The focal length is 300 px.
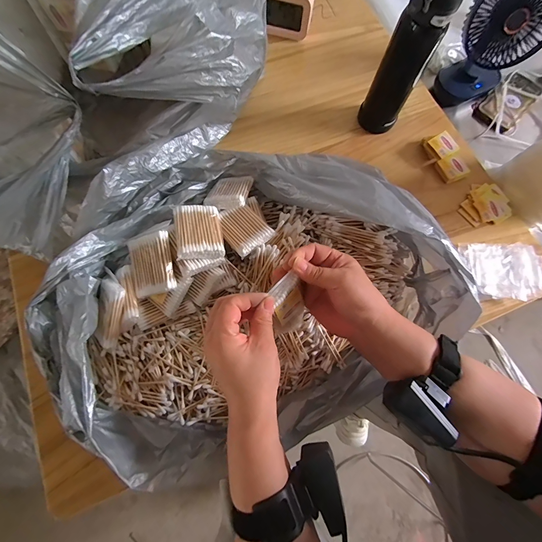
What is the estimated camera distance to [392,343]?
0.313 metres

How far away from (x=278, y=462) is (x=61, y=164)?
1.453 ft

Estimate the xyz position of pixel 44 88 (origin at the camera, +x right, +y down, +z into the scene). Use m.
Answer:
(-0.274, -0.221, 0.361)

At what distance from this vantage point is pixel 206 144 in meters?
0.462

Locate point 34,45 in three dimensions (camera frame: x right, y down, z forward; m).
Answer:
(-0.341, -0.326, 0.431)

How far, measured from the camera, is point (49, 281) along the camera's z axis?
326mm

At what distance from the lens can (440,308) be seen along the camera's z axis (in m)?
0.391

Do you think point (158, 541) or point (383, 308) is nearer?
point (383, 308)

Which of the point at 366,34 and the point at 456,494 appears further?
the point at 366,34

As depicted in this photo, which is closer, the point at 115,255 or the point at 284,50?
the point at 115,255

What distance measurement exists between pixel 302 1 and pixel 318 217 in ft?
1.391

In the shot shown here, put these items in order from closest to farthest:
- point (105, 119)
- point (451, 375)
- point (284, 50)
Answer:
point (451, 375) → point (105, 119) → point (284, 50)

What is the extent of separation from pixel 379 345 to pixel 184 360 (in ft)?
0.799

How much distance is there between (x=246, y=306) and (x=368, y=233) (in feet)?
0.718

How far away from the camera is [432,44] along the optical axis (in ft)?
1.396

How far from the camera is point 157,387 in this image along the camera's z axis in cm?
38.2

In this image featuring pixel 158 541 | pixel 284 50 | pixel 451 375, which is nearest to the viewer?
pixel 451 375

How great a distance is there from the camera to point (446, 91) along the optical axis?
63.3 cm

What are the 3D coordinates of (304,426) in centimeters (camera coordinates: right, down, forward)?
(3.9, 17.9, 34.4)

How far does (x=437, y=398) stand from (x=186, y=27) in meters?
0.466

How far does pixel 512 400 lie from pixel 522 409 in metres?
0.011

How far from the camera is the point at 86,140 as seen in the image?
1.604 feet

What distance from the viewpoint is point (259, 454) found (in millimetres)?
265
